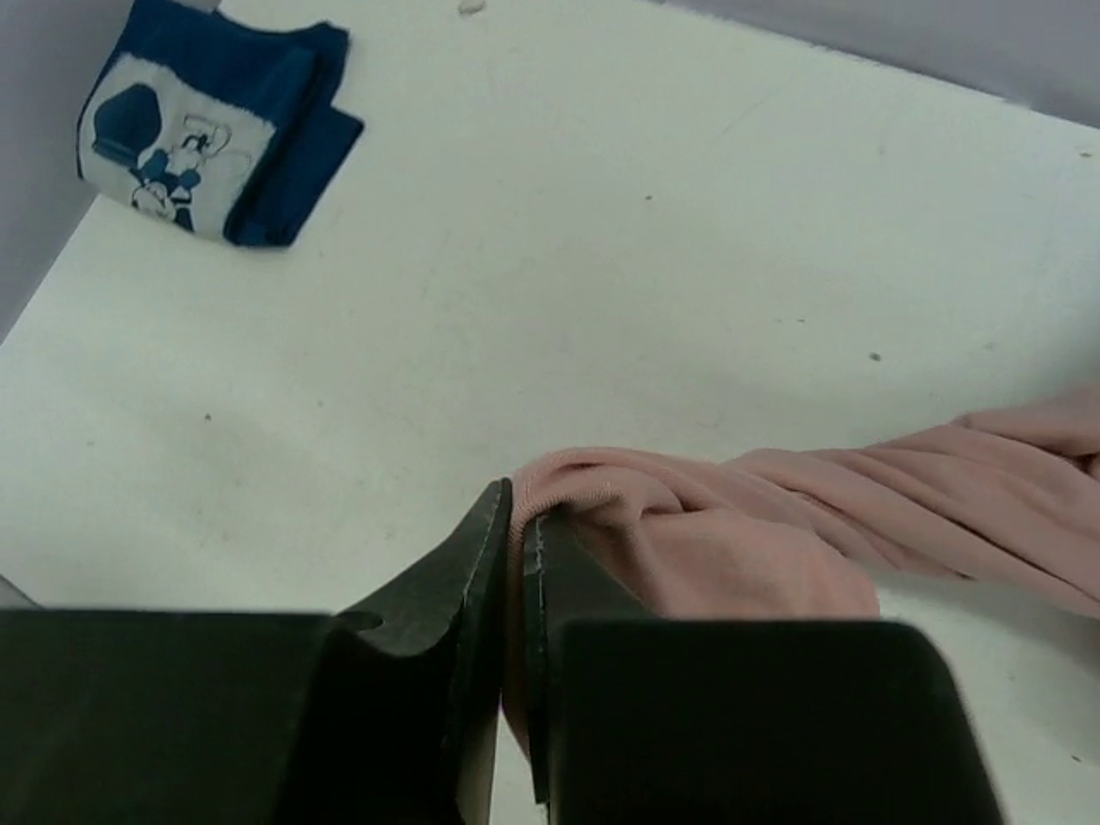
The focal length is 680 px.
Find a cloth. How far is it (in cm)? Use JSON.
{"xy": [212, 129], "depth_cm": 60.2}
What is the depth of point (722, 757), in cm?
3.1
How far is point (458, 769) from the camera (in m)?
0.063
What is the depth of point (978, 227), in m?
0.471
